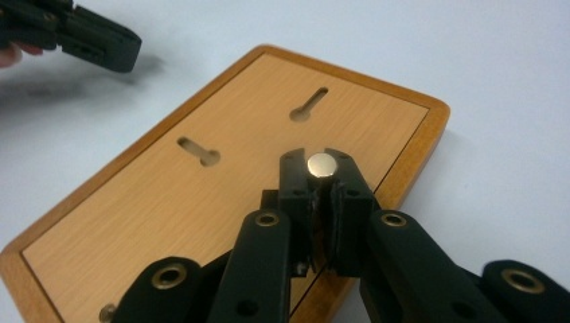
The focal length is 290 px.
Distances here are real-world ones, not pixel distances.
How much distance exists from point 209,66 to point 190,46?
1.51 inches

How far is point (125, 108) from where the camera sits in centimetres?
20.3

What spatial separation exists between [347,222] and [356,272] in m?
0.015

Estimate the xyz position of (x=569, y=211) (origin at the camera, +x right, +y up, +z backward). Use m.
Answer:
(0.123, -0.022, -0.126)

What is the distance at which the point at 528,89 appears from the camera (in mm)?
171

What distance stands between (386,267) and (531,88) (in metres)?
0.179

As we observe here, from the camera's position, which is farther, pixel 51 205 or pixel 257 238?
pixel 51 205

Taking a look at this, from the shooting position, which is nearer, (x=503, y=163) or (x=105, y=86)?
(x=503, y=163)

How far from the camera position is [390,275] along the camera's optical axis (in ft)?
0.195

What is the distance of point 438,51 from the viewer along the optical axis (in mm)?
202

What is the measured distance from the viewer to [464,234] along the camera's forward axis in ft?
0.409

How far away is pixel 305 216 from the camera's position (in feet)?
0.254

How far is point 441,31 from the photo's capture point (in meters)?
0.216

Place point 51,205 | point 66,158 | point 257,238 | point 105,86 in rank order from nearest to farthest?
point 257,238 → point 51,205 → point 66,158 → point 105,86

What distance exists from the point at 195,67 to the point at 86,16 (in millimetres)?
72

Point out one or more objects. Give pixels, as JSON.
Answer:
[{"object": "shiny metal stud", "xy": [320, 164]}, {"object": "smooth varnished wooden board", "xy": [222, 195]}]

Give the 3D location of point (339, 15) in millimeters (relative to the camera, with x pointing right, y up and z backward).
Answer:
(47, 123, -246)

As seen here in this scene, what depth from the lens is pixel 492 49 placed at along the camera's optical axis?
7.77 inches
